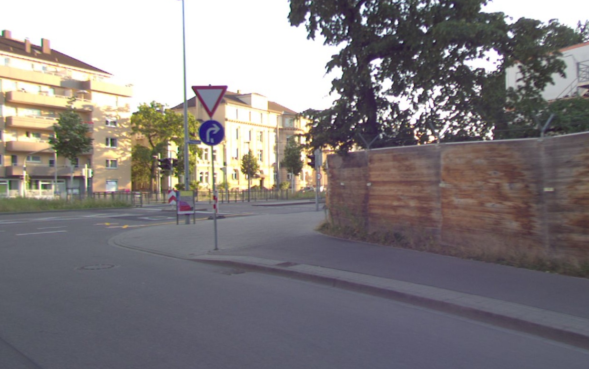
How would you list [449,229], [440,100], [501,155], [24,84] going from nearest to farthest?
[501,155] → [449,229] → [440,100] → [24,84]

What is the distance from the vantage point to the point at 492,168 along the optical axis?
8380 millimetres

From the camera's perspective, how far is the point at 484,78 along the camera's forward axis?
11.6 meters

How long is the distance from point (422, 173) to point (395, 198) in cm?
106

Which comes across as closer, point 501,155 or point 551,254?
point 551,254

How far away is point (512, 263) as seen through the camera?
298 inches

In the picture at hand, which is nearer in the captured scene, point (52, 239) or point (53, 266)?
point (53, 266)

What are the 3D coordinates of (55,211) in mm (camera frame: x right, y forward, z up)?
(-12738, 27425, -1396)

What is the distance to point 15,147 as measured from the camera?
58001 millimetres

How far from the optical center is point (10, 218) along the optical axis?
23.3 metres

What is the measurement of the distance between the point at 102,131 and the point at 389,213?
62558 mm

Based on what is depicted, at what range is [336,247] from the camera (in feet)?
34.5

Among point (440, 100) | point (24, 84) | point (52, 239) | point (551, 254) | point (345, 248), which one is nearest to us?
point (551, 254)

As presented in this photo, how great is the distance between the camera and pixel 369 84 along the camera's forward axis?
1094cm

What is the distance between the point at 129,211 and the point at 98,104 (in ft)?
139

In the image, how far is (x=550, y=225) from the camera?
24.3 feet

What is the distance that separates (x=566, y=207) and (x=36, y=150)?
63.0m

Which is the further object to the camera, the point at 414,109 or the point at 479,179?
the point at 414,109

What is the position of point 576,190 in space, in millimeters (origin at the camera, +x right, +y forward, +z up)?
(4403, 6962, -90)

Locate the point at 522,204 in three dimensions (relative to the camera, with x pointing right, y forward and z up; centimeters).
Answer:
(396, 785, -34)

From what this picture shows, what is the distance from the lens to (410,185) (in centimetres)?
1034

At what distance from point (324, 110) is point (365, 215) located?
10.2 ft

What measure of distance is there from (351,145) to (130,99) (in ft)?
208
